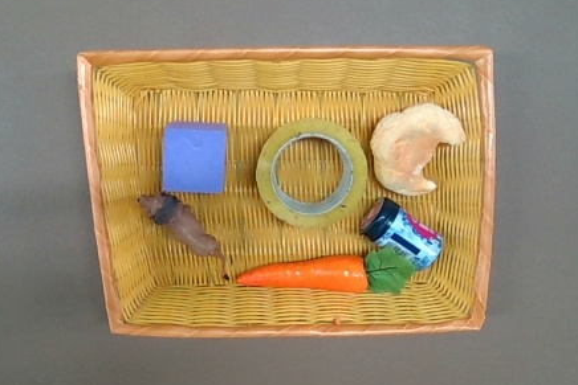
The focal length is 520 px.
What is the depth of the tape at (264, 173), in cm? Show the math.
Real size ≈ 11.1 cm
Opposite edges: (256, 173), (367, 173)
Size in the image = 367 − 256 = 111 px
Distance = focal length × real size / size in the image = 520 × 11.1 / 111 = 52.0 cm
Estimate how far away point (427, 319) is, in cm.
53.5
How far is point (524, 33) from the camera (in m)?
0.53
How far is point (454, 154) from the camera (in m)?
0.52
